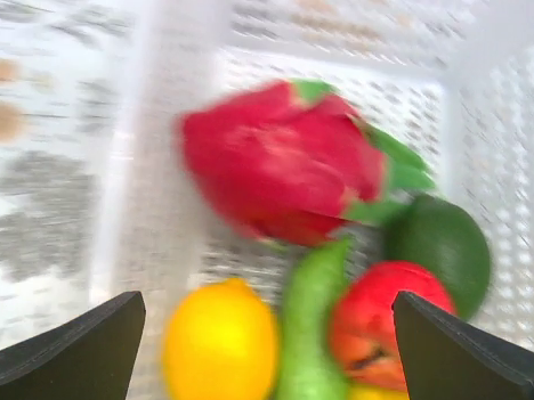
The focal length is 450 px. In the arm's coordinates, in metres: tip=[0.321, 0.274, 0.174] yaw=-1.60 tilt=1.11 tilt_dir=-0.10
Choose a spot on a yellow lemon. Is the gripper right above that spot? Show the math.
Yellow lemon: at (220, 349)
Going straight down, the gripper lands at: (243, 323)
Offset right in the image ≈ -0.012 m
Offset up in the image ≈ -0.013 m
Image right, in the arm's axes = (cos(yaw), sin(yaw)) = (cos(-1.60), sin(-1.60)) = (-0.029, -1.000)
Image up, in the arm's axes = (-sin(yaw), cos(yaw)) = (1.000, -0.029)
Move = offset right * image right + offset up * image up = -0.012 * (-0.029, -1.000) + (-0.013) * (1.000, -0.029) = (-0.013, 0.012) m
New position = tip + move = (0.321, 0.274) + (-0.013, 0.012) = (0.308, 0.286) m
Length of the move = sqrt((-0.013)^2 + 0.012^2) = 0.018 m
Lined up (within 0.02 m)? 0.018 < 0.02, so yes
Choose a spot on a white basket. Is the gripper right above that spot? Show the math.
White basket: at (469, 62)
Going straight down, the gripper lands at: (243, 323)
Offset right in the image ≈ 0.170 m
Offset up in the image ≈ 0.199 m
Image right, in the arm's axes = (cos(yaw), sin(yaw)) = (cos(-1.60), sin(-1.60)) = (-0.029, -1.000)
Image up, in the arm's axes = (-sin(yaw), cos(yaw)) = (1.000, -0.029)
Move = offset right * image right + offset up * image up = 0.170 * (-0.029, -1.000) + 0.199 * (1.000, -0.029) = (0.194, -0.176) m
New position = tip + move = (0.321, 0.274) + (0.194, -0.176) = (0.515, 0.098) m
Length of the move = sqrt(0.194^2 + (-0.176)^2) = 0.262 m
Lined up (within 0.02 m)? 0.262 >= 0.02, so no
